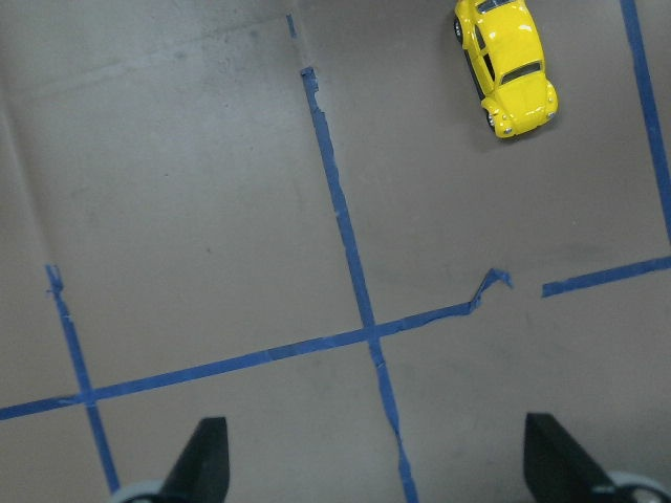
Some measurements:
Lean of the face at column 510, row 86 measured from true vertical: 81°
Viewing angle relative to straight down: 7°
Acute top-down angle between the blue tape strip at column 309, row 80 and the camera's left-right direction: 76°
